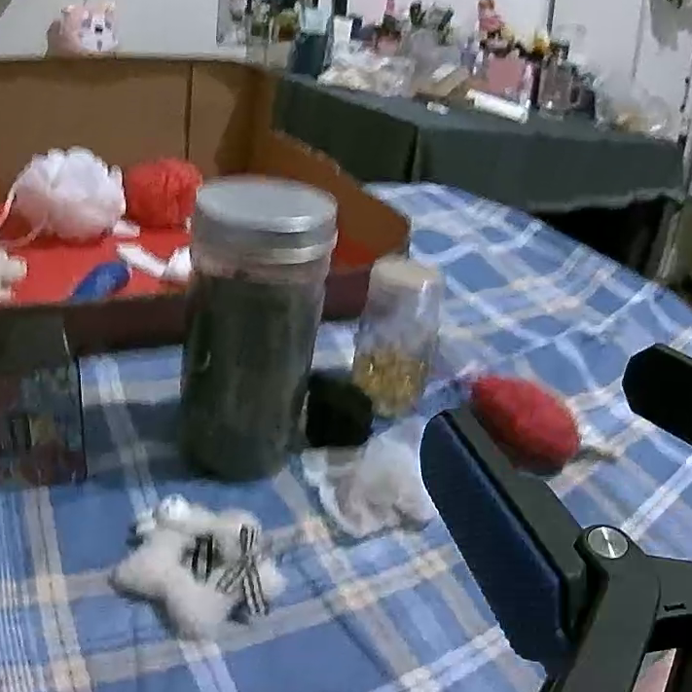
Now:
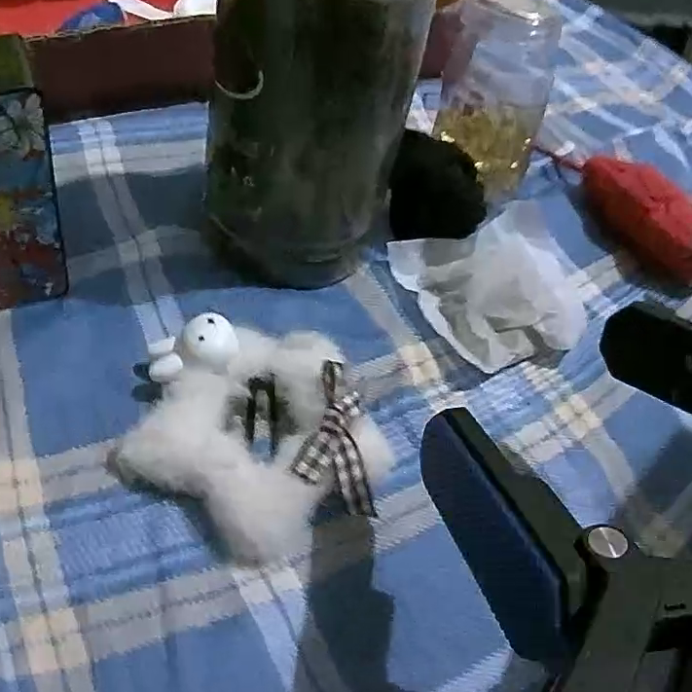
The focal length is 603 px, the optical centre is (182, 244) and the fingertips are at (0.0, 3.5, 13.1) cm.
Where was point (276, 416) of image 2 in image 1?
[211, 558]
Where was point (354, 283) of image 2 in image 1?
[278, 478]
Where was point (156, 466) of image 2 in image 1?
[136, 581]
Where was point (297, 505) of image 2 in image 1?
[219, 607]
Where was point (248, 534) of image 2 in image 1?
[190, 621]
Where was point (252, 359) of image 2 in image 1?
[199, 524]
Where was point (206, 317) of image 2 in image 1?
[172, 498]
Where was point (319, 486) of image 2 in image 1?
[233, 596]
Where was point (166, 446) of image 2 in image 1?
[144, 570]
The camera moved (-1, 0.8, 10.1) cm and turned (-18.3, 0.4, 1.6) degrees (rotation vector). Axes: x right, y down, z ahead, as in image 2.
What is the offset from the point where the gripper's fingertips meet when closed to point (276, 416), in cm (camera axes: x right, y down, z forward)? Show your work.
In image 1: (211, 558)
Lens distortion: too large to triangulate
Estimated depth ≈ 13.4 cm
Right of the camera ≈ 2.2 cm
Down from the camera ≈ 4.0 cm
From the fingertips = (right, down, depth) − fingertips = (2.2, 4.0, 13.4) − (0.0, 3.5, 13.1) = (2.2, 0.5, 0.3) cm
Would closing now pinch that exact spot? maybe
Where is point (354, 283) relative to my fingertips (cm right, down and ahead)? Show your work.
In image 1: (278, 478)
Lens distortion: large, but it mostly cancels out here
Without the rotation = (278, 478) rotated by (18.3, -0.4, -1.6) degrees = (271, 272)
Shift in x = 271 − 354 = -83 px
Pixels from centre = 271 − 182 = 89 px
Depth = (focal length × move right − pixels from centre × move ahead) / shift = (603 × (-1) − 89 × 10.1) / (-83) = (-603 − 898.9) / (-83) = -1501.9 / (-83) = 18.1 cm
Right of the camera = (x − centre x) × depth / focal length = (354 − 182) × 18.1 / 603 = 5.2 cm
Down from the camera = (y − centre y) × depth / focal length = (283 − 244) × 18.1 / 603 = 1.2 cm
From the fingertips = (right, down, depth) − fingertips = (5.2, 1.2, 18.1) − (0.0, 3.5, 13.1) = (5.2, -2.3, 5.0) cm
Would closing now pinch that exact spot? no
